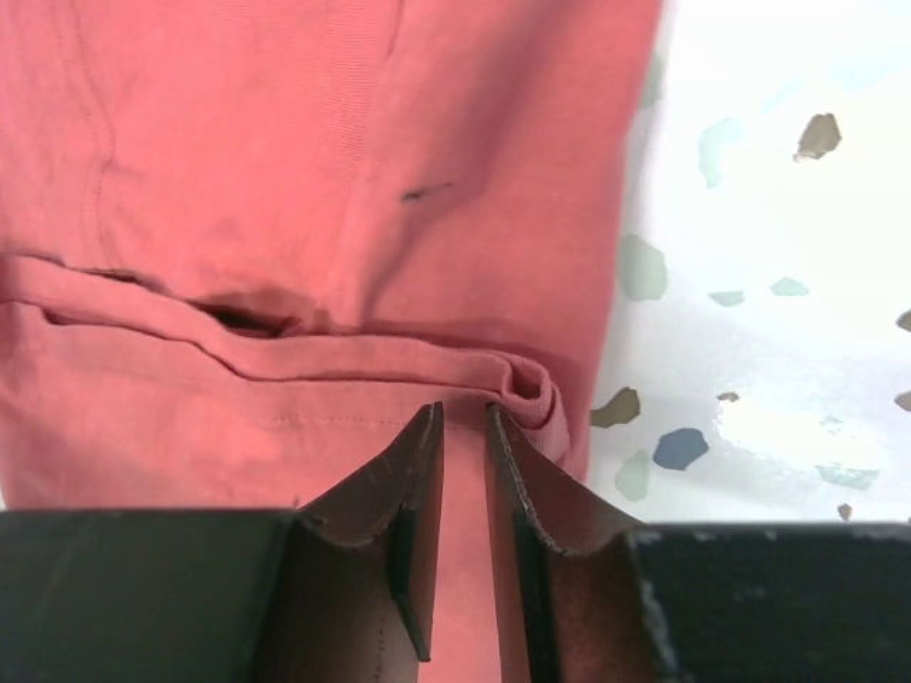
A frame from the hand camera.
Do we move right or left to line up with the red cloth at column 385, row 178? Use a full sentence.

With the gripper as reference, the red cloth sits to the left.

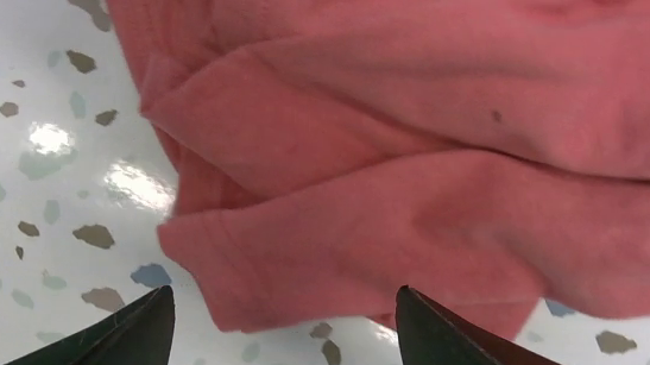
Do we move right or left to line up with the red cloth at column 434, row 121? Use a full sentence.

With the gripper as reference, the red cloth sits to the right.

